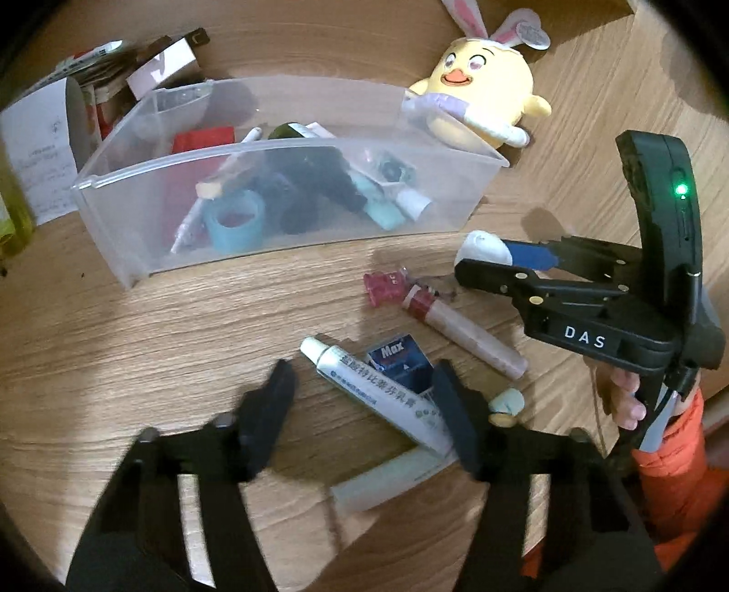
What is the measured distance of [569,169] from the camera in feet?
0.911

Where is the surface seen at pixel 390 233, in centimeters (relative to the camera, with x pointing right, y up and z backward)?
(1.8, 4.3, -19.3)

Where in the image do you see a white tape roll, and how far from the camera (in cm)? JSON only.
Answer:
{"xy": [485, 247], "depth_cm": 17.6}

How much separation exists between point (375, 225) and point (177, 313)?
0.436ft

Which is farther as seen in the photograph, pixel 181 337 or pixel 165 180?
pixel 181 337

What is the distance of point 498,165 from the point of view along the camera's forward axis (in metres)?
0.162

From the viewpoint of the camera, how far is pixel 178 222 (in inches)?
4.56

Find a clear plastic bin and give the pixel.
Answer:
(114,237)

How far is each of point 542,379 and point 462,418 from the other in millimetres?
117

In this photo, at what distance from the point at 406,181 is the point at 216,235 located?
11.2 centimetres

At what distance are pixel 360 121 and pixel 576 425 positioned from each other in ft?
1.098

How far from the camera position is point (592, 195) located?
25.8 centimetres

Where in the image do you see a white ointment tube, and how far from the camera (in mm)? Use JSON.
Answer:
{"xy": [364, 387], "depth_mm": 113}

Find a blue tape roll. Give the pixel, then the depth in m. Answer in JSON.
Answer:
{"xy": [234, 220], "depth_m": 0.134}

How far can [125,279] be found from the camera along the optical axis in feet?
0.398

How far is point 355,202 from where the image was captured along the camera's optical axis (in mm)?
156

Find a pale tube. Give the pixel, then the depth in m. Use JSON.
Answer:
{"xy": [387, 477], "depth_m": 0.092}

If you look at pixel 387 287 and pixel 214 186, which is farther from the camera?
pixel 387 287

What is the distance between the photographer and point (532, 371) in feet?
0.513

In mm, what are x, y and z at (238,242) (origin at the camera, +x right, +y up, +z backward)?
(-72, 30, -148)

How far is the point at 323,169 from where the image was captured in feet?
0.418

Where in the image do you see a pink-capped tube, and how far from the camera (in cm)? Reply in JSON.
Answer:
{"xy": [455, 325], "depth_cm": 14.9}

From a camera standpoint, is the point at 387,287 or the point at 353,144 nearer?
the point at 353,144
